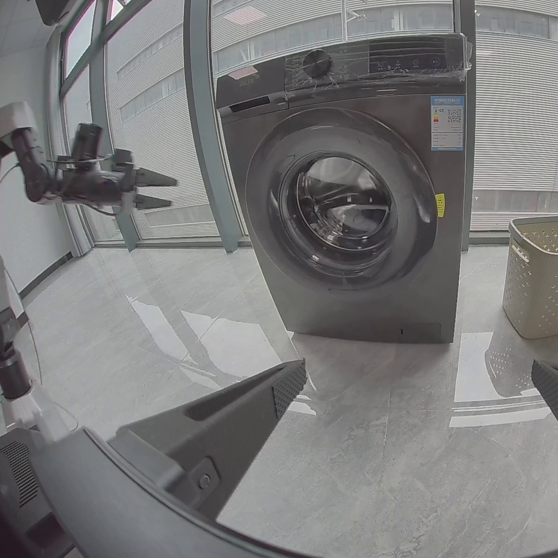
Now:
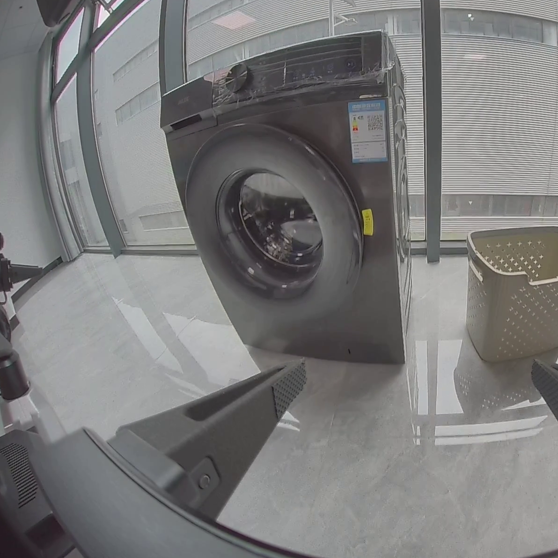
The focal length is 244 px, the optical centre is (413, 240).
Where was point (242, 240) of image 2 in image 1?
[300, 225]
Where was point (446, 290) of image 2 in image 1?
[478, 277]
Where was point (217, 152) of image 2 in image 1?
[287, 135]
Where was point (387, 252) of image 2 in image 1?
[453, 233]
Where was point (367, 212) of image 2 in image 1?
[440, 196]
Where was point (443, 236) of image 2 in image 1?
[471, 226]
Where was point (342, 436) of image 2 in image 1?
[402, 412]
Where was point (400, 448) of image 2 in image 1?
[458, 419]
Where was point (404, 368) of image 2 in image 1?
[452, 346]
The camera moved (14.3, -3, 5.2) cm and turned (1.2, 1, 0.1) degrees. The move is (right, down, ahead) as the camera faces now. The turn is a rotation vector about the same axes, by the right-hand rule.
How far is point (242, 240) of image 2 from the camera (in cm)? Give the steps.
Same point in image 1: (300, 225)
Lens distortion: too large to triangulate
Estimated depth: about 57.6 cm
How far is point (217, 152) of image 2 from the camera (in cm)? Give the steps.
Same point in image 1: (287, 135)
Lens distortion: too large to triangulate
Estimated depth: about 43.7 cm
